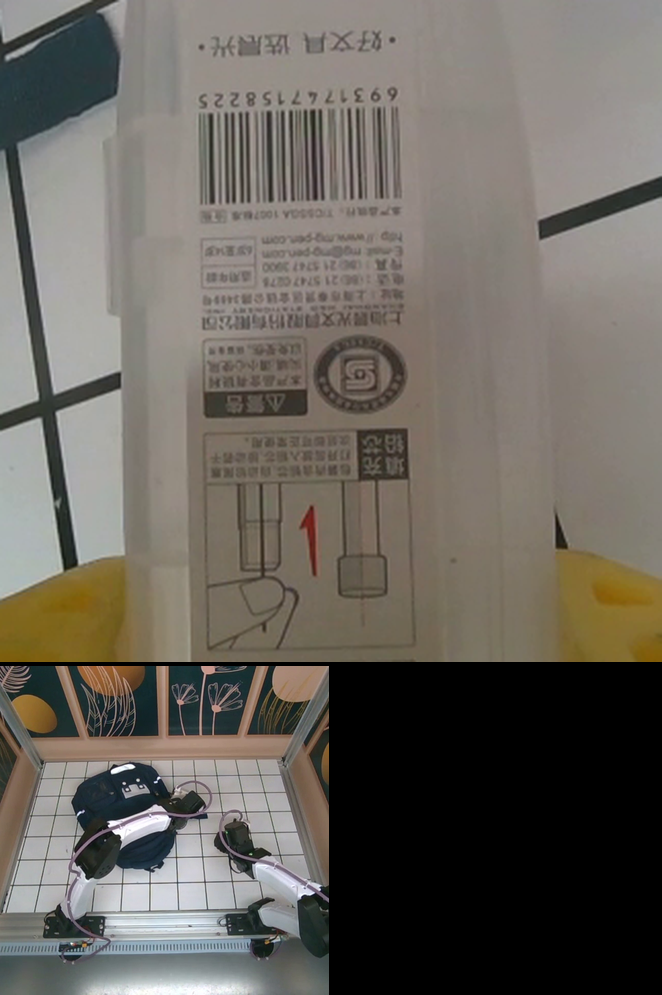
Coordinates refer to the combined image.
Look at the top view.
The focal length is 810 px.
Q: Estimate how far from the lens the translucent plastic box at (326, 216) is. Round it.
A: 3 inches.
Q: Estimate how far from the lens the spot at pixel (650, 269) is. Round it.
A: 6 inches.
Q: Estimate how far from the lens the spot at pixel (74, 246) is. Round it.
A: 8 inches.
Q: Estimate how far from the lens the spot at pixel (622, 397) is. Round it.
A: 6 inches.
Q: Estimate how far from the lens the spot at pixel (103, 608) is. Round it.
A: 3 inches.
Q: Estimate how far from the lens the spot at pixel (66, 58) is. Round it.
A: 8 inches.
